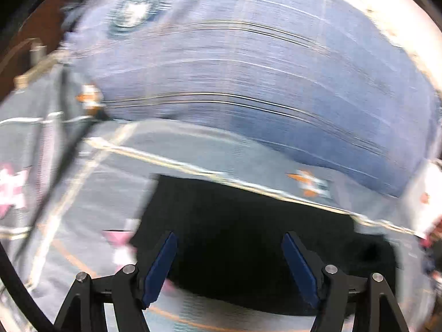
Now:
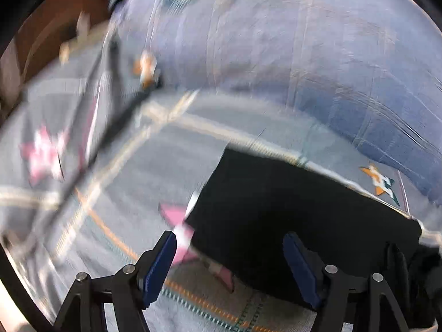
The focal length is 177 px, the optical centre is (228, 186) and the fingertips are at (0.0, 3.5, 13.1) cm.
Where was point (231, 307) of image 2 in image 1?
[176, 310]
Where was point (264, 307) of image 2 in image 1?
[204, 307]
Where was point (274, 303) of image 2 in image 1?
[211, 303]
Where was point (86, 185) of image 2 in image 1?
[46, 217]
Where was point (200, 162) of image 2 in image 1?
[139, 190]
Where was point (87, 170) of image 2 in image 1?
[46, 202]
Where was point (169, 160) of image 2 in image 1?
[112, 190]
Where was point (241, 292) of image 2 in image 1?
[181, 297]
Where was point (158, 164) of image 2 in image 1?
[104, 194]
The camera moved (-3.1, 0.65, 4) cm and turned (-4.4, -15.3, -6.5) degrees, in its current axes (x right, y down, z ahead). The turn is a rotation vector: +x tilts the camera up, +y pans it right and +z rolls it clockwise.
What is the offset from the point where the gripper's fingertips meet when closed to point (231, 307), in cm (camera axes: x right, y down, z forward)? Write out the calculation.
Same point in image 1: (176, 310)
Lens distortion: too large to triangulate
Estimated depth ≈ 14.1 cm
Right of the camera ≈ 0.3 cm
Down from the camera ≈ 11.5 cm
From the fingertips = (right, down, depth) - fingertips = (0.3, 11.5, 14.1) - (0.0, 3.5, 13.1) = (0.3, 8.0, 1.0) cm
Between the fingers? no
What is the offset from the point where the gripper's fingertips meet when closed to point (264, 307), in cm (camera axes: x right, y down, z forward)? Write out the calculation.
Same point in image 1: (204, 307)
Lens distortion: too large to triangulate
Estimated depth ≈ 14.1 cm
Right of the camera ≈ 3.5 cm
Down from the camera ≈ 11.7 cm
From the fingertips = (right, down, depth) - fingertips = (3.5, 11.7, 14.1) - (0.0, 3.5, 13.1) = (3.5, 8.2, 1.0) cm
Between the fingers? no
